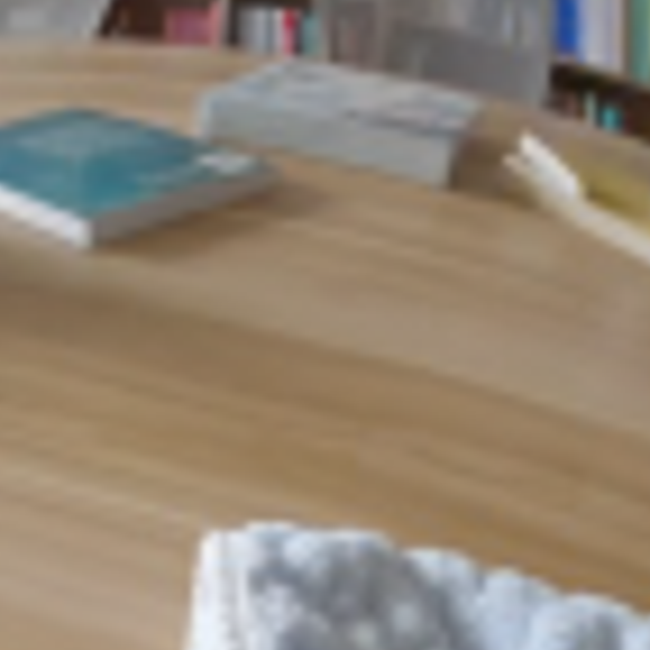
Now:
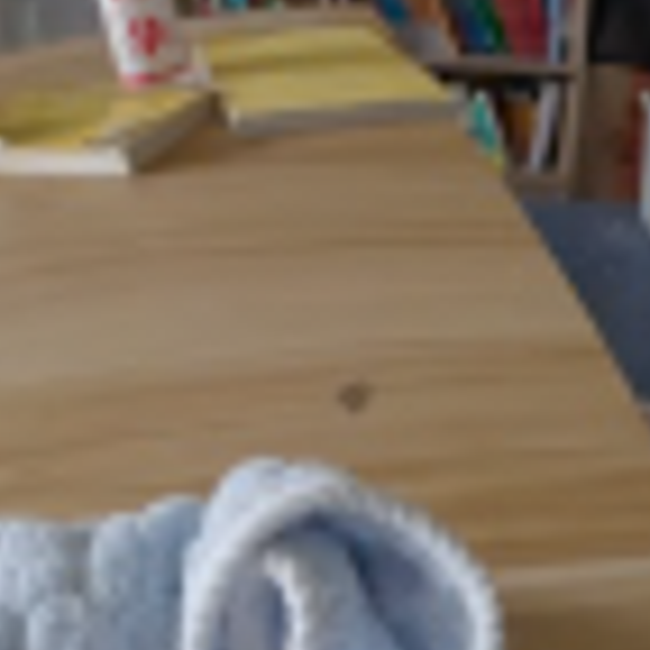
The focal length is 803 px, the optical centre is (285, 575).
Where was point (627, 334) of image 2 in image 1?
out of view
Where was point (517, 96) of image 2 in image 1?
out of view
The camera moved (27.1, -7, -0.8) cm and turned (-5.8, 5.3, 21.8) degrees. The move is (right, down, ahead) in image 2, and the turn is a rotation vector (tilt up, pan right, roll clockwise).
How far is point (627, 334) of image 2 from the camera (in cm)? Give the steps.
In image 1: out of view, so can't triangulate
Estimated depth: about 151.8 cm
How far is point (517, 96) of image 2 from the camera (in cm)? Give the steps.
In image 1: out of view, so can't triangulate
Estimated depth: about 177.0 cm
